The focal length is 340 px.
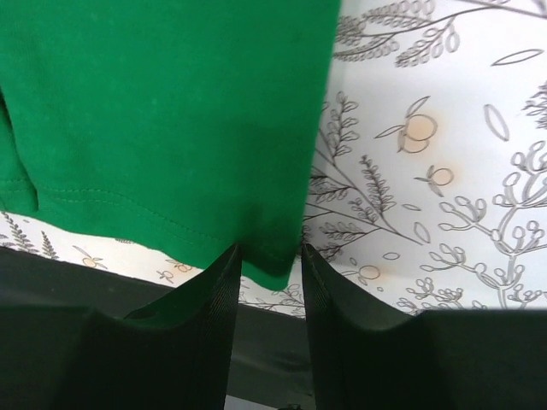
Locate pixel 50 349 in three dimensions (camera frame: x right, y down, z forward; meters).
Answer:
(-0.021, 0.013, 0.032)

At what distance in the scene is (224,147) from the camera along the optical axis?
12.6 centimetres

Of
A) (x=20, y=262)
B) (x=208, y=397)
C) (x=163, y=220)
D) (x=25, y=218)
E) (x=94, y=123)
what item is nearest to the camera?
(x=208, y=397)

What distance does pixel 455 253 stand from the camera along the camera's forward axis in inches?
5.23

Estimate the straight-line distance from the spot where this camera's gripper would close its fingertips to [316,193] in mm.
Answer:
36

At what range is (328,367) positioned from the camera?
7.5cm

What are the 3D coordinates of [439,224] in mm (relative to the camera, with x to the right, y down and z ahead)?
(63, 6, 127)

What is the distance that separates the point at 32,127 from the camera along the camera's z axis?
138 mm

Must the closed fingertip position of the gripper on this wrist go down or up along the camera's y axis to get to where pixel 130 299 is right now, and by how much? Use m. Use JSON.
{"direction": "down", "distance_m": 0.038}

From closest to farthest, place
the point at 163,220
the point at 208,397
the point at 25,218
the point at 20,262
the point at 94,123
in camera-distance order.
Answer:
the point at 208,397 < the point at 94,123 < the point at 163,220 < the point at 25,218 < the point at 20,262

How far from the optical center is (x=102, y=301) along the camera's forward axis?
0.729ft

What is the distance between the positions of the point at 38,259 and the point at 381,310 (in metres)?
0.218

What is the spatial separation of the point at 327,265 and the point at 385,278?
0.047 m

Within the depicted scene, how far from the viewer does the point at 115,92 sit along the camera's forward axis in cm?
12.2

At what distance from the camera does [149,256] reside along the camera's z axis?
181 millimetres

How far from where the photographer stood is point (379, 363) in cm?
4.8

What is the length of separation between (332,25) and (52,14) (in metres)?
0.091

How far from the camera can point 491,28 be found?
8.8 cm

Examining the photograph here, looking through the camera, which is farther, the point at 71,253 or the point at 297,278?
the point at 71,253

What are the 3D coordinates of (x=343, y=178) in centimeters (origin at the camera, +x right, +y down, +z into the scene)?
(2.6, -1.1, 12.5)

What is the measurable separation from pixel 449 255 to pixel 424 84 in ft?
0.233

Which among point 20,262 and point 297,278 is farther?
point 20,262

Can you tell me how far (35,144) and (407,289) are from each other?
17.5 cm

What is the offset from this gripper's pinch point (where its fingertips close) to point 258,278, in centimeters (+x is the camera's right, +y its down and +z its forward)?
(-0.6, 1.5, 1.4)

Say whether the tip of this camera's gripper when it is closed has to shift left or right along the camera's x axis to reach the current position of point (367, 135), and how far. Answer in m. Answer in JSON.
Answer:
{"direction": "right", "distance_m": 0.033}

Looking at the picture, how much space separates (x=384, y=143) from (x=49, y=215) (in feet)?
0.542

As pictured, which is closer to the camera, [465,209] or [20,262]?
[465,209]
